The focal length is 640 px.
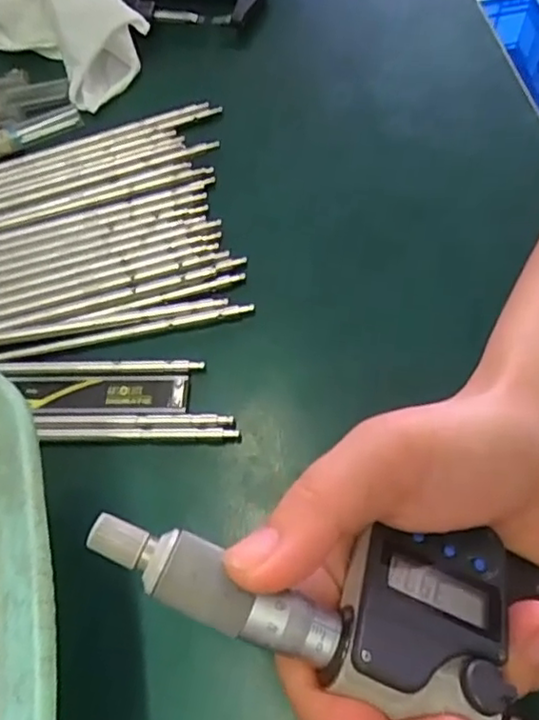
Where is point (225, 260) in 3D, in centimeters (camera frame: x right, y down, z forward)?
(-2.1, -4.6, 29.5)

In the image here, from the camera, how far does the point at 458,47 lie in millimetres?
350

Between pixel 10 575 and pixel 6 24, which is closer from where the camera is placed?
pixel 10 575

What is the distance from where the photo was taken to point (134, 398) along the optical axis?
0.887 ft

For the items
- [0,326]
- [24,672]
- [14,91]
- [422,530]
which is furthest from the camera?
[14,91]

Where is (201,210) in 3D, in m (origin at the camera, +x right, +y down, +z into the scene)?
(-0.033, -0.073, 0.310)

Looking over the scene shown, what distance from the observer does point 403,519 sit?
0.178m

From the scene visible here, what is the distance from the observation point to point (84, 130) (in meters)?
0.340

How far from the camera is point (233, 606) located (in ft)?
0.535

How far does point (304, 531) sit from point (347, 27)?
1.078ft

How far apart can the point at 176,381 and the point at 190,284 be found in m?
0.048

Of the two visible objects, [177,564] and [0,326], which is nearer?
[177,564]

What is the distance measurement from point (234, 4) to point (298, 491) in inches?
12.14

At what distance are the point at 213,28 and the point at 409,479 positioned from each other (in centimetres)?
29.5

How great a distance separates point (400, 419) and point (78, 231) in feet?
0.641

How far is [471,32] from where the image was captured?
34.9cm

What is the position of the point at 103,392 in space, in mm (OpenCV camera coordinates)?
(-70, 14, 273)

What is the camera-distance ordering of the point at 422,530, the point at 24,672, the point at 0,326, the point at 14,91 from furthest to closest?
the point at 14,91, the point at 0,326, the point at 422,530, the point at 24,672

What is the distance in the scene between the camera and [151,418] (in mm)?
267

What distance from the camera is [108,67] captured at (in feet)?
1.162

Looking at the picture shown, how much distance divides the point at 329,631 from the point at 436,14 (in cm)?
34.1

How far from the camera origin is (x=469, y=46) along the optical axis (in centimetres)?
34.8

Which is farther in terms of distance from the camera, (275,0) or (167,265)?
(275,0)
